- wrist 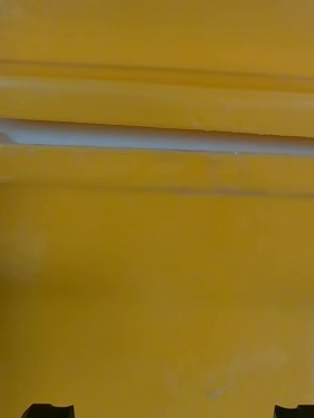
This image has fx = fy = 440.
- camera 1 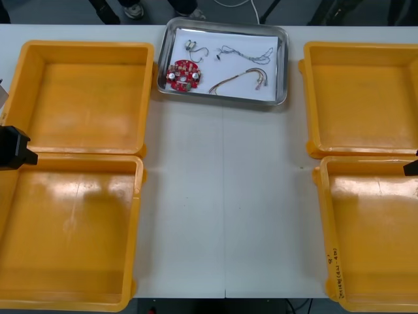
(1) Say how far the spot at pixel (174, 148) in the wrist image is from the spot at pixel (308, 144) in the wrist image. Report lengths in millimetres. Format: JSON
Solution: {"estimate_mm": 50}
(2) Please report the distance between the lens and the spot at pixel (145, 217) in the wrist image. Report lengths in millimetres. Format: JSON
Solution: {"estimate_mm": 233}
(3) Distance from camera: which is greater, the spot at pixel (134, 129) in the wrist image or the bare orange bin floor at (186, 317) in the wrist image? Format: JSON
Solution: {"estimate": "bare orange bin floor at (186, 317) in the wrist image"}
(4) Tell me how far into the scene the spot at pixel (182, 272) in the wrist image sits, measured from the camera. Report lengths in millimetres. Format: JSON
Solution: {"estimate_mm": 240}
